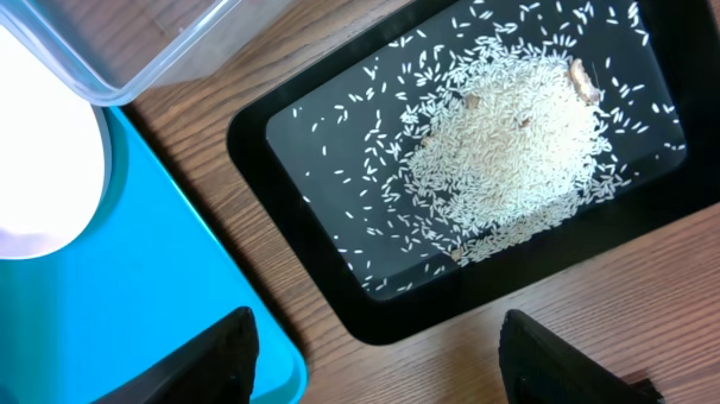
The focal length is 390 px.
What's the remaining forward stroke to the black tray at 703,176, in inches? Reply in plain English.
The approach-axis offset between the TCP and the black tray at 703,176 is 6.3 inches.
How far left or right should I steer the arm to line up with the black tray at 703,176, in inches? Reply in plain English.
The lateral shift required before the jaws line up with the black tray at 703,176 is 8.4 inches right.
